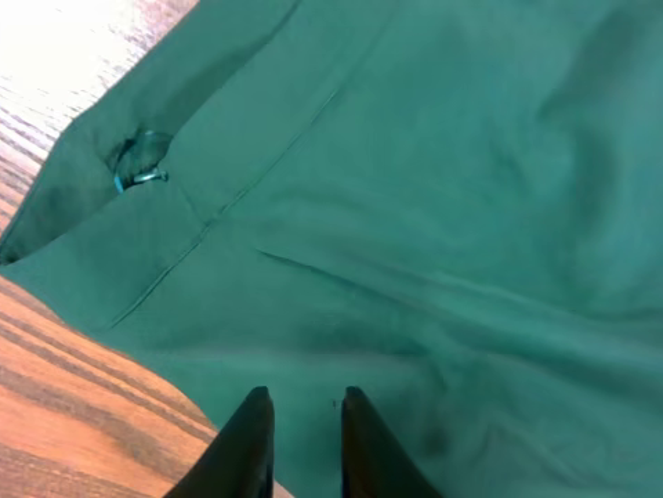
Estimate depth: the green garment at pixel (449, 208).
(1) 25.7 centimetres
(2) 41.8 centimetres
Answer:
1
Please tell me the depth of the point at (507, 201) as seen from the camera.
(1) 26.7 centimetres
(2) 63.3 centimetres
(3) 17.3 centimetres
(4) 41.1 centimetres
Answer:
1
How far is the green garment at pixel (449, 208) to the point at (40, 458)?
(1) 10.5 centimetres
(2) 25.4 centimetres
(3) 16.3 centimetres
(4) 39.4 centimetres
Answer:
2
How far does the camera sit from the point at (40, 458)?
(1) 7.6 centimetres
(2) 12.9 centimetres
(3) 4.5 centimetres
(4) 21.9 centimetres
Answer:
4
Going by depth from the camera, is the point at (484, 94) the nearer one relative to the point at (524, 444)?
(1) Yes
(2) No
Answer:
1
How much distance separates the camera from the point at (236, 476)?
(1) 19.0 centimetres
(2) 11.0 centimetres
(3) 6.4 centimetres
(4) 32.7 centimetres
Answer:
3
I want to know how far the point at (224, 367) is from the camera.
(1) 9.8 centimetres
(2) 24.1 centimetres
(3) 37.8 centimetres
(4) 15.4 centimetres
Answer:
2
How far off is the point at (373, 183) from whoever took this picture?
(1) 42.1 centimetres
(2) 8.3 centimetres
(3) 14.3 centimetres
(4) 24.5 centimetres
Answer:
4
